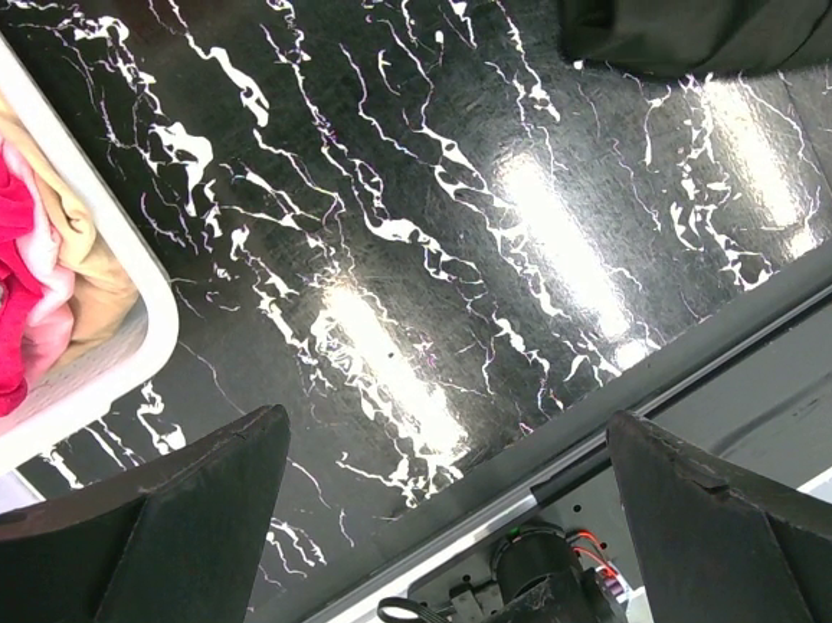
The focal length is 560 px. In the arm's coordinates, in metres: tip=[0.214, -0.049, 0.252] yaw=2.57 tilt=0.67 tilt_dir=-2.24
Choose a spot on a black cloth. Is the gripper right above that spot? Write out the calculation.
Black cloth: pixel (647, 36)
Spot straight below the gripper: (424, 307)
Offset right in the picture ~ 0.137 m
Offset up in the picture ~ 0.173 m
Picture right, in the arm's axes = (cos(yaw), sin(yaw)) = (cos(2.57), sin(2.57)) = (-0.841, 0.541)
Picture up, in the arm's axes = (-sin(yaw), cos(yaw)) = (-0.541, -0.841)
Move = offset right * picture right + offset up * picture up = 0.137 * (-0.841, 0.541) + 0.173 * (-0.541, -0.841) = (-0.209, -0.071) m
Target = tip + move = (0.214, -0.049) + (-0.209, -0.071) = (0.005, -0.120) m
Length of the move = sqrt((-0.209)**2 + (-0.071)**2) = 0.221 m
Lined up (within 0.02 m)? 0.221 >= 0.02, so no
